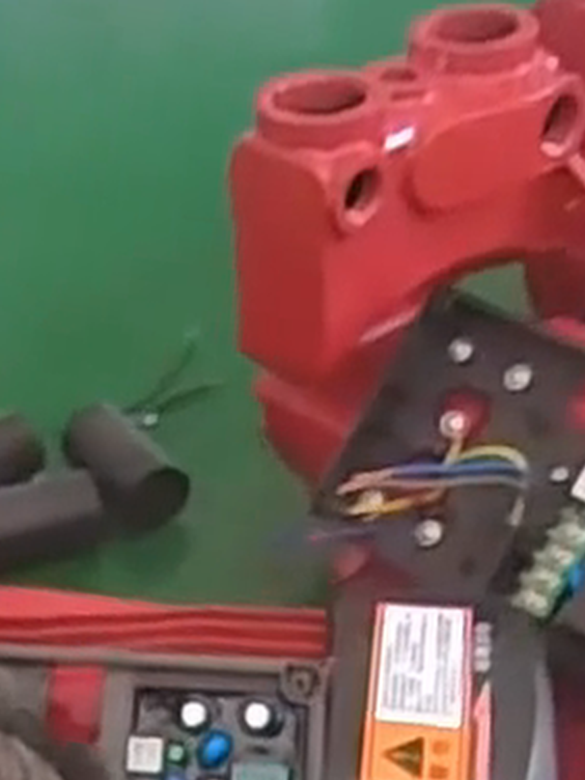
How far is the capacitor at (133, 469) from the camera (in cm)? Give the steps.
Edges: (73, 413), (171, 520)
Physical size ≈ 6.1 cm
Size in the image = √((171 − 73)² + (520 − 413)²) = 145 px
Focal length ≈ 1590 px
Distance = focal length × physical size ÷ size in the image = 1590 × 6.1 ÷ 145 = 66.9 cm
